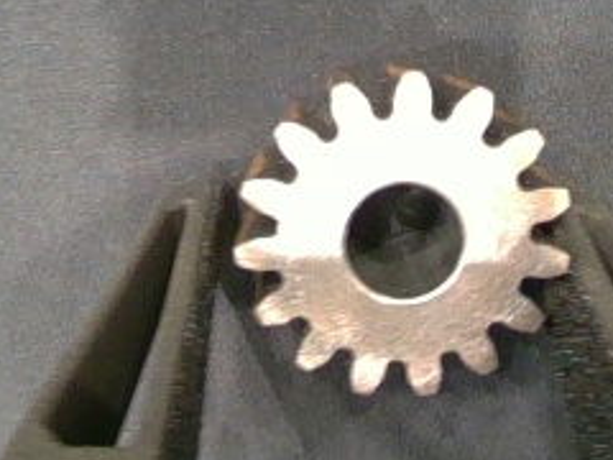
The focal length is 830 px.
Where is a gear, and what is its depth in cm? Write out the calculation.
Position in the image: (409, 149)
Opposite edges: (402, 75), (402, 364)
Size in pixels = 364 − 75 = 289 px
Physical size ≈ 3.8 cm
Depth = focal length × physical size / size in pixels = 830 × 3.8 / 289 = 10.9 cm
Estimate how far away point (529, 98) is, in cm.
12.3
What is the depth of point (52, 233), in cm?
12.9
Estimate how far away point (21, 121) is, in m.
0.125
